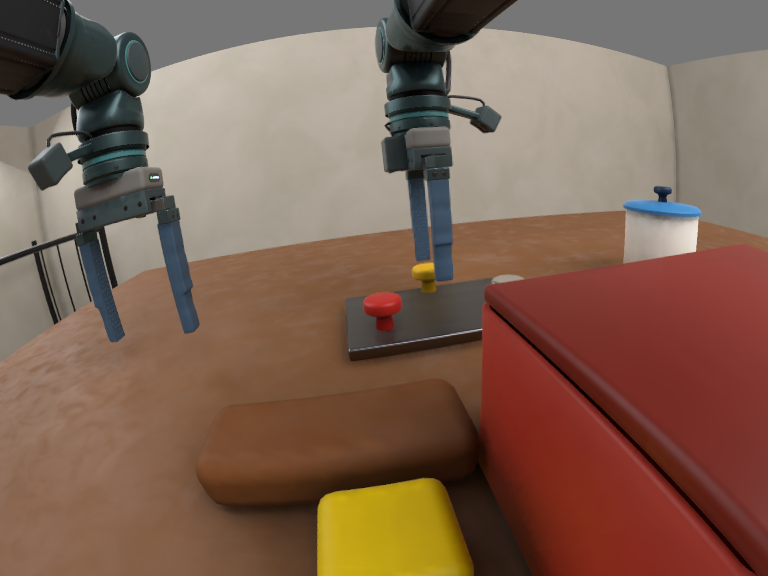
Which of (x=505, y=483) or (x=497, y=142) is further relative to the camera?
(x=497, y=142)

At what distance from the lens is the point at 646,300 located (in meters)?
0.10

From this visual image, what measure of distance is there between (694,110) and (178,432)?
9.193ft

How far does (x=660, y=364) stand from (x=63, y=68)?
1.080ft

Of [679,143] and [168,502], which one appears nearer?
[168,502]

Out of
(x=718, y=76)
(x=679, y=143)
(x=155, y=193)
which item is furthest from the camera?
(x=679, y=143)

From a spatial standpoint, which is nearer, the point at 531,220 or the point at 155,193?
the point at 155,193

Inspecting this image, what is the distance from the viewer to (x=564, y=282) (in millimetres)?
129

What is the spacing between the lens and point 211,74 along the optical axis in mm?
1353

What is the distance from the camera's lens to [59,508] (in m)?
0.12

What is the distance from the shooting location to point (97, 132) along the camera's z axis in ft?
0.66

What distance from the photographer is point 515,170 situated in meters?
1.68

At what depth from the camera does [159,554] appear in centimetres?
11.1

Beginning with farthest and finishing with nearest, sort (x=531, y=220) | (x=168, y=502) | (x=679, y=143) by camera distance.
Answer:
(x=679, y=143) → (x=531, y=220) → (x=168, y=502)

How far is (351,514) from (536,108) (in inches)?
78.02

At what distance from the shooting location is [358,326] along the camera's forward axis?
323 millimetres

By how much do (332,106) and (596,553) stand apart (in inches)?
67.62

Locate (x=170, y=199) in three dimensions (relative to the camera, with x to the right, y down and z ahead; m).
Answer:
(-0.179, -0.074, 0.254)

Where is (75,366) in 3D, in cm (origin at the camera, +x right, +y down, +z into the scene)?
(-36.7, 9.3, 30.3)

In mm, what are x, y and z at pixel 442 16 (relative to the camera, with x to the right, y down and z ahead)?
(41, -191, 197)

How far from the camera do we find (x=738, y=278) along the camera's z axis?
4.14 inches

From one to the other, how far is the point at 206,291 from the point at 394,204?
1241 millimetres

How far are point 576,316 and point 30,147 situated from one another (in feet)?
8.43
